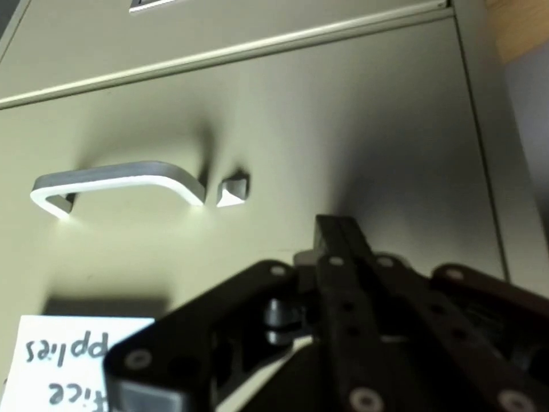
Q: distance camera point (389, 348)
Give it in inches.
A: About 3.7in.
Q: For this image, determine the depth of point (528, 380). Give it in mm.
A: About 77mm.
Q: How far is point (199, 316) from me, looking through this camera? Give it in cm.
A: About 10.4cm.
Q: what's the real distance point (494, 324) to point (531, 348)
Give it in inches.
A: About 0.4in.
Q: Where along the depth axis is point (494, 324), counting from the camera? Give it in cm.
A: About 11.0cm.
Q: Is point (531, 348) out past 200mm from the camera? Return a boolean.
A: False
